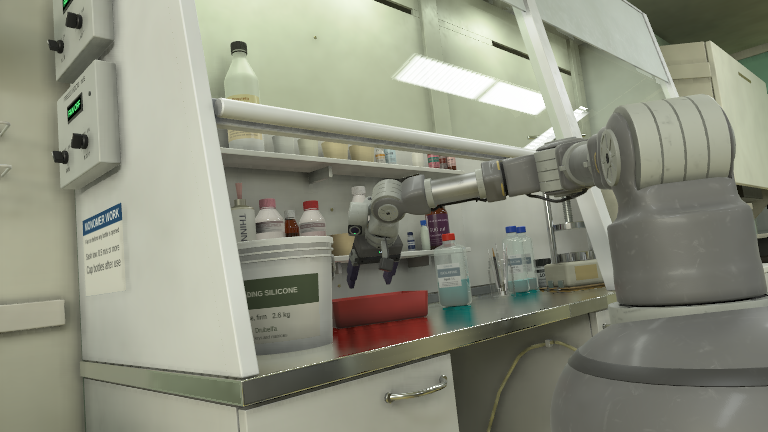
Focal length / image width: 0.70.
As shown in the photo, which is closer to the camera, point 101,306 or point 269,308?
point 269,308

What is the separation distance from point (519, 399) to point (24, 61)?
1.39m

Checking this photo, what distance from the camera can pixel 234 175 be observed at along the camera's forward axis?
1.31 m

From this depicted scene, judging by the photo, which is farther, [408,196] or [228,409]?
[408,196]

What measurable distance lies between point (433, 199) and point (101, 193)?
24.34 inches

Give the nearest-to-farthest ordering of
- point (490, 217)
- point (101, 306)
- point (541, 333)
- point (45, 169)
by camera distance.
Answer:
point (101, 306)
point (45, 169)
point (541, 333)
point (490, 217)

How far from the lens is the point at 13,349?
1.01 m

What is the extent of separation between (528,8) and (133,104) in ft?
3.94

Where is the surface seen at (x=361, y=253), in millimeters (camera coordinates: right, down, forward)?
(-47, 78, 1125)

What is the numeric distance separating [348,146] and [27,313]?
0.89 m

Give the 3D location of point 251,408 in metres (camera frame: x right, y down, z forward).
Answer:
(-0.158, 0.230, 0.650)

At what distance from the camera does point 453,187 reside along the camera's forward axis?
3.391 feet

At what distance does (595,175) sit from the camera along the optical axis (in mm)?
753

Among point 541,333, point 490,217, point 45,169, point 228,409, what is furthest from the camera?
point 490,217

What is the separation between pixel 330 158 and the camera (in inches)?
54.38

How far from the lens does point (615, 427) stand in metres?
0.47

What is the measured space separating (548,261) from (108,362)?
5.037 ft

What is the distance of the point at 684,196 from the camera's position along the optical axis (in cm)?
55.6

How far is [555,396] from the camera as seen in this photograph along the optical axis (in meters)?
0.58

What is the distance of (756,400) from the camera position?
0.42 metres

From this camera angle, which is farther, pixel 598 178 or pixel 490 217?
pixel 490 217

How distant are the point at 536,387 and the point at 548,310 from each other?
0.37 meters

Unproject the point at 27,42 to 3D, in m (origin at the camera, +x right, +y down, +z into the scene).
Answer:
(-0.726, -0.353, 1.108)
